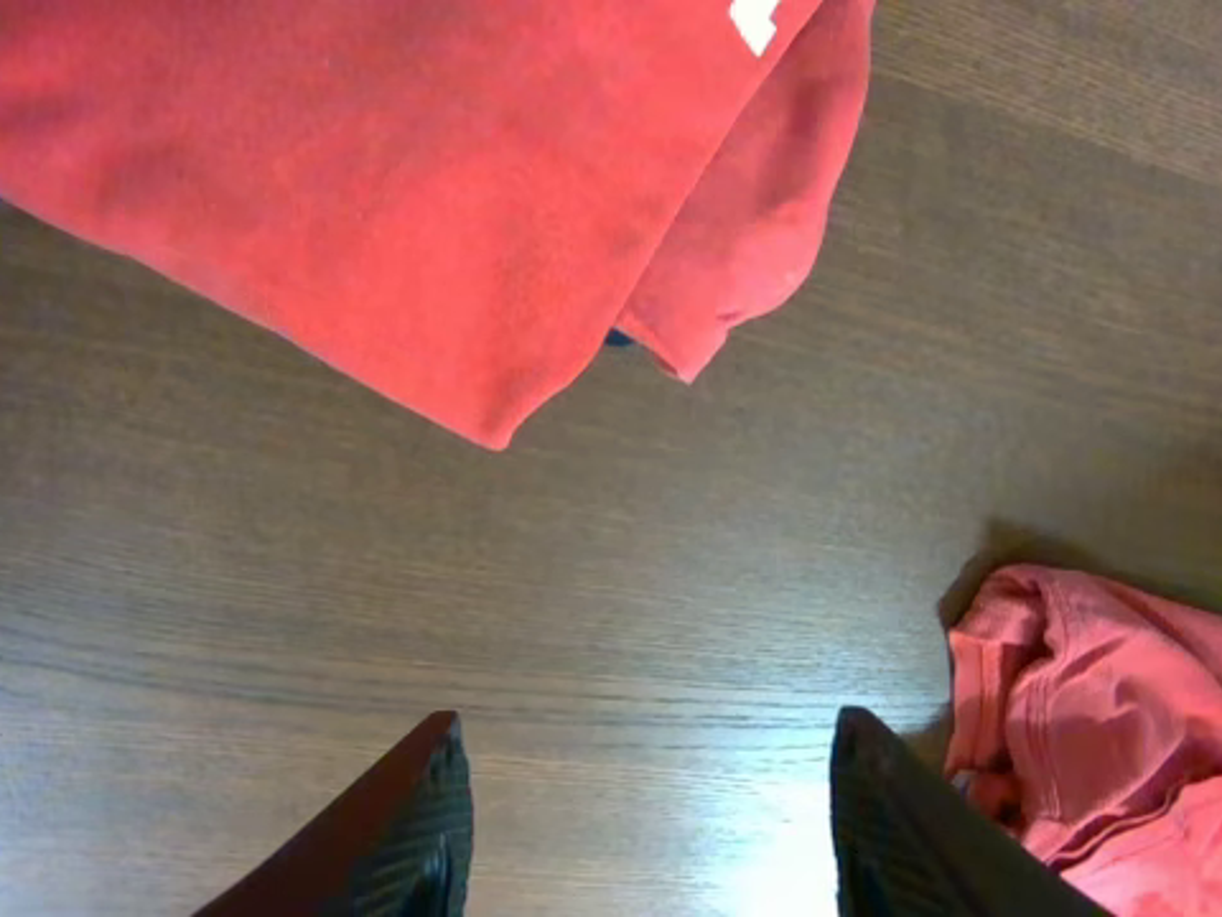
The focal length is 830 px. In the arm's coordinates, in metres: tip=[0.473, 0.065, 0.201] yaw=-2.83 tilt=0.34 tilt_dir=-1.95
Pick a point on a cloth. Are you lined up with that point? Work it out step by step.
Cloth: pixel (454, 179)
Where the gripper would land: (521, 440)
Error right in the picture ≈ -0.020 m
Error up in the picture ≈ 0.074 m
Picture right, in the arm's axes = (cos(yaw), sin(yaw)) = (cos(-2.83), sin(-2.83)) = (-0.952, -0.307)
Picture up, in the arm's axes = (-sin(yaw), cos(yaw)) = (0.307, -0.952)
Move = error right · picture right + error up · picture up = -0.020 · (-0.952, -0.307) + 0.074 · (0.307, -0.952) = (0.042, -0.064) m
New position = tip + move = (0.473, 0.065) + (0.042, -0.064) = (0.515, 0.001) m
Distance to move = √(0.042² + (-0.064)²) = 0.077 m
Lined up (within 0.02 m)? 0.077 ≥ 0.02, so no
